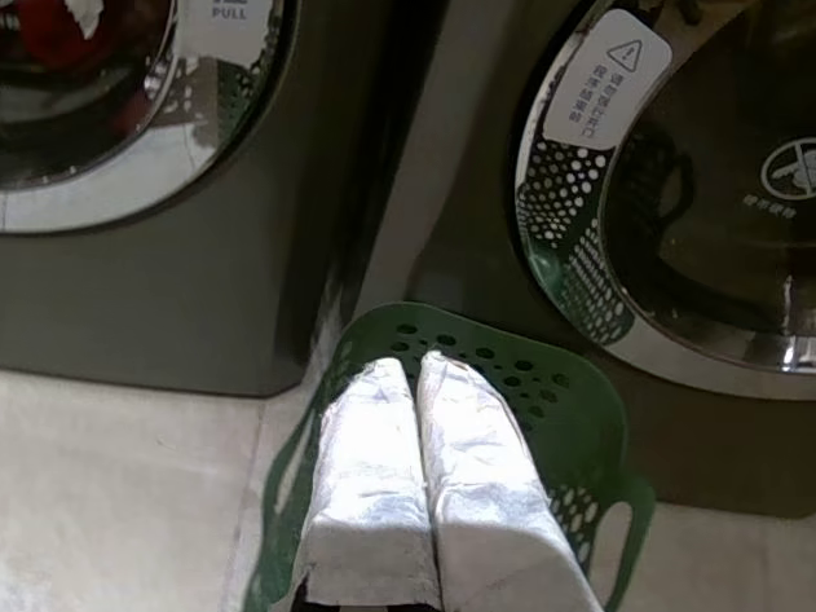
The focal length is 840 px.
Query: Give me the width of the white pull label at pixel (620, 62), please. Measure in mm. Answer in JSON.
Result: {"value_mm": 55}
Query: Longest side of the white pull label at pixel (620, 62) — how long (mm)? Answer in JSON.
Result: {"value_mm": 91}
Query: In this picture, how far from the camera is the laundry basket at pixel (556, 390) (mm)? Answer in JSON.
Result: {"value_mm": 819}
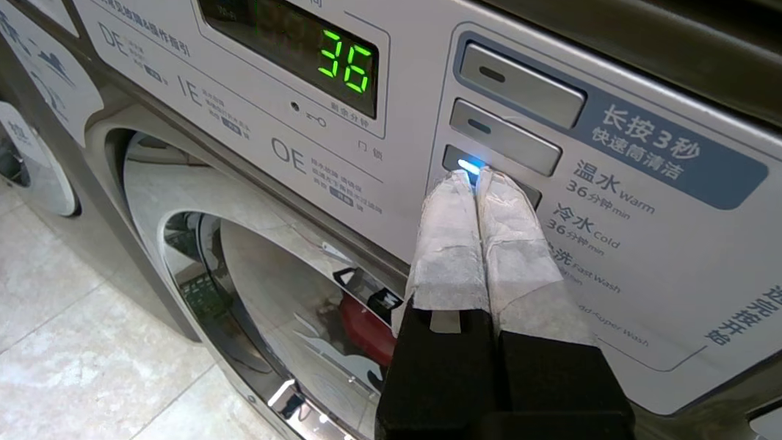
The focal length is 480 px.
Query: Longest side of the button at pixel (493, 71) — how long (mm)? Answer in JSON.
Result: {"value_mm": 29}
Query: In this picture, how far from the camera is the button at pixel (493, 71) (mm)? Answer in JSON.
Result: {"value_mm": 106}
